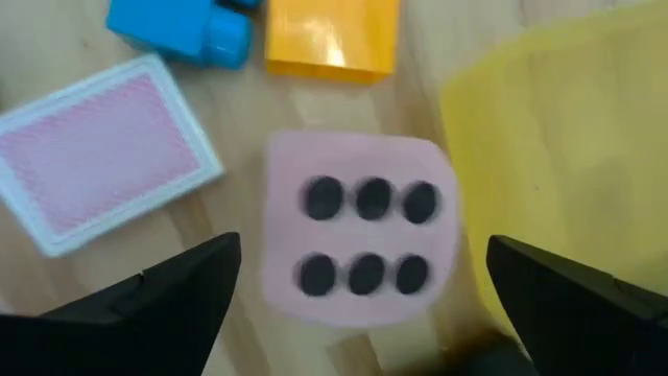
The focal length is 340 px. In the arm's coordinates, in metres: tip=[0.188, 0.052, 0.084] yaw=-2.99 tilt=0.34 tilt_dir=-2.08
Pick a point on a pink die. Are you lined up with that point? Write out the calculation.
Pink die: pixel (362, 224)
Where the gripper would land: (350, 234)
Offset right in the picture ≈ 0.005 m
Offset up in the picture ≈ 0.003 m
Picture right, in the arm's axes = (cos(yaw), sin(yaw)) = (cos(-2.99), sin(-2.99)) = (-0.989, -0.151)
Picture up, in the arm's axes = (-sin(yaw), cos(yaw)) = (0.151, -0.989)
Move = offset right × picture right + offset up × picture up = 0.005 × (-0.989, -0.151) + 0.003 × (0.151, -0.989) = (-0.004, -0.004) m
New position = tip + move = (0.188, 0.052) + (-0.004, -0.004) = (0.184, 0.048) m
Distance to move = √((-0.004)² + (-0.004)²) = 0.006 m
Lined up (within 0.02 m)? 0.006 < 0.02, so yes
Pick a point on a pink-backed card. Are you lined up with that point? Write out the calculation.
Pink-backed card: pixel (108, 150)
Where the gripper would land: (350, 234)
Offset right in the picture ≈ -0.104 m
Offset up in the picture ≈ 0.031 m
Picture right, in the arm's axes = (cos(yaw), sin(yaw)) = (cos(-2.99), sin(-2.99)) = (-0.989, -0.151)
Picture up, in the arm's axes = (-sin(yaw), cos(yaw)) = (0.151, -0.989)
Move = offset right × picture right + offset up × picture up = -0.104 × (-0.989, -0.151) + 0.031 × (0.151, -0.989) = (0.108, -0.015) m
New position = tip + move = (0.188, 0.052) + (0.108, -0.015) = (0.296, 0.037) m
Distance to move = √(0.108² + (-0.015)²) = 0.109 m
Lined up (within 0.02 m)? 0.109 ≥ 0.02, so no
